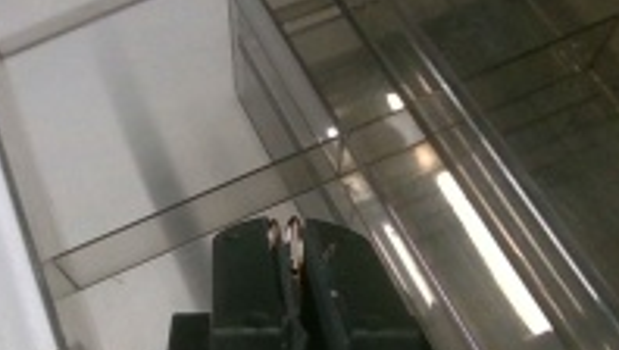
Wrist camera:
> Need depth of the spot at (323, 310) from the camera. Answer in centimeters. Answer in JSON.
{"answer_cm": 8.3}
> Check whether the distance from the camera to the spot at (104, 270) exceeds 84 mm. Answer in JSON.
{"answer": true}
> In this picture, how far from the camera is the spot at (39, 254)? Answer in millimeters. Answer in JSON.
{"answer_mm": 124}
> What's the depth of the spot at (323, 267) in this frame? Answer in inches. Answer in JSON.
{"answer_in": 3.5}
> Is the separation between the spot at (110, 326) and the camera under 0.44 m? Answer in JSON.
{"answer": true}
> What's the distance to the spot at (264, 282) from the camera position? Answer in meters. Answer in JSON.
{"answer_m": 0.085}
